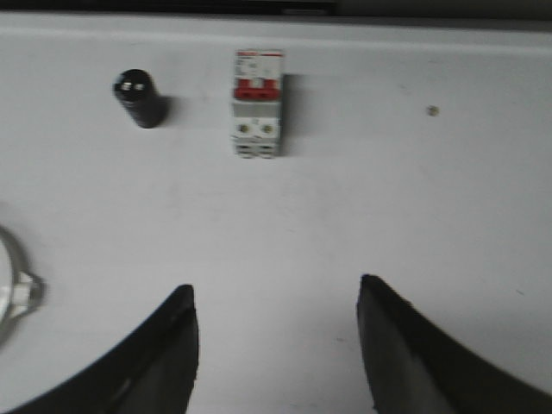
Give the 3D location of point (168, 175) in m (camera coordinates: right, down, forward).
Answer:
(-0.087, -0.018, 0.354)

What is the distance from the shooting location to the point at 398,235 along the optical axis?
13.35 inches

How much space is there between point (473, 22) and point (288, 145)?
0.208 meters

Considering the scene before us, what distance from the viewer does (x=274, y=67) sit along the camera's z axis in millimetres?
302

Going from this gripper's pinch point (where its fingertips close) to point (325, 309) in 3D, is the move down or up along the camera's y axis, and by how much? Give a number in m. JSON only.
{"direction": "down", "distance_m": 0.053}

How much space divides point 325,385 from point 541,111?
291 millimetres

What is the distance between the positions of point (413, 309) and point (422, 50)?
1.138 feet

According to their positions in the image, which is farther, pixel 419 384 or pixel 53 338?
pixel 53 338

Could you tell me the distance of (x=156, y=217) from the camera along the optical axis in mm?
344

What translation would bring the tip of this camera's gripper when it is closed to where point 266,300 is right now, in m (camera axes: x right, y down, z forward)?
(-0.008, 0.047, 0.209)

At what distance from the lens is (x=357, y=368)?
0.312m

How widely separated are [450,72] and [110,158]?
305 millimetres

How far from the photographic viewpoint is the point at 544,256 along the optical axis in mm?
333

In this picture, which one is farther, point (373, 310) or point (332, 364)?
point (332, 364)

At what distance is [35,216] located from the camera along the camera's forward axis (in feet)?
1.131

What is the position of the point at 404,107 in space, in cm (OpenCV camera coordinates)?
(11.5, -7.8, 37.1)

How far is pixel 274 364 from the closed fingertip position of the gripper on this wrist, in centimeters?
21.6

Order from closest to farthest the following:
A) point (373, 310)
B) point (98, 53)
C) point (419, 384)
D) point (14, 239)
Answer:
point (419, 384) < point (373, 310) < point (14, 239) < point (98, 53)

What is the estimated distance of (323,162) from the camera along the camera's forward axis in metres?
0.357

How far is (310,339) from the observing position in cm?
31.8

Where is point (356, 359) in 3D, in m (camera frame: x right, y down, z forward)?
(0.061, 0.119, 0.314)

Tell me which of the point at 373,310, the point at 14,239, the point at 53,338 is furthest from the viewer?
the point at 14,239

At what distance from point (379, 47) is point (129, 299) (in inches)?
11.94

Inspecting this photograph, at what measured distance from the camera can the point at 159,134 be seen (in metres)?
0.364

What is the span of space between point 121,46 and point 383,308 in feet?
1.219

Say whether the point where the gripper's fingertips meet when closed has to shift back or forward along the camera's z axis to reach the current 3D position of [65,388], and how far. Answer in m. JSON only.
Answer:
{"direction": "back", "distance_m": 0.048}

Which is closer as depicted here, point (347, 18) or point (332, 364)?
point (332, 364)
